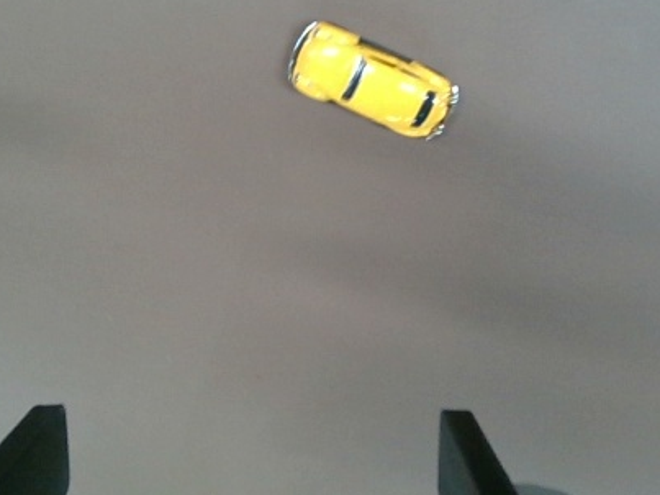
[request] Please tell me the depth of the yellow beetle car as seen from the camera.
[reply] 40.1 cm.
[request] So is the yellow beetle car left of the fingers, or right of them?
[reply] Right.
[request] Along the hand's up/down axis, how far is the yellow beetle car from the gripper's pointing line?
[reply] 11.0 cm up.
